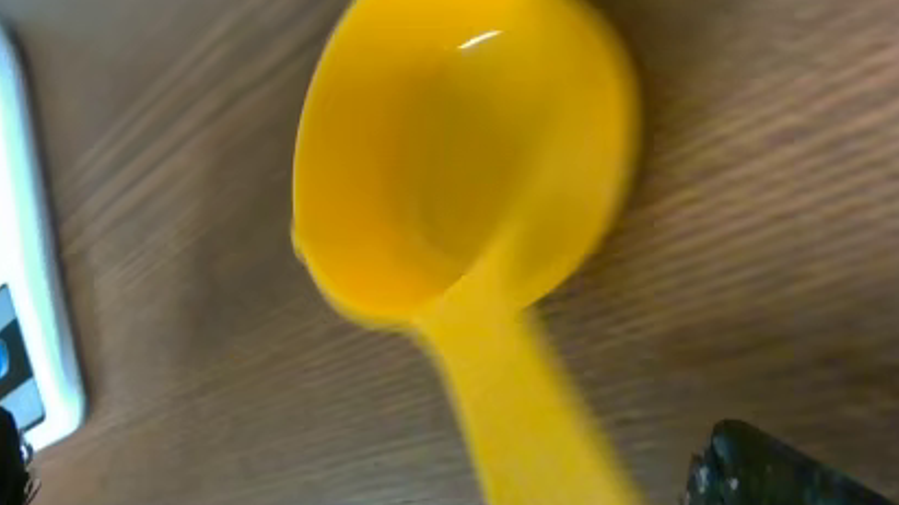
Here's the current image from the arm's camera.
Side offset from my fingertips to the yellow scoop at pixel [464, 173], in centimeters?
2.0 centimeters right
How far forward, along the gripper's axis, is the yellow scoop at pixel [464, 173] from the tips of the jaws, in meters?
0.063 meters
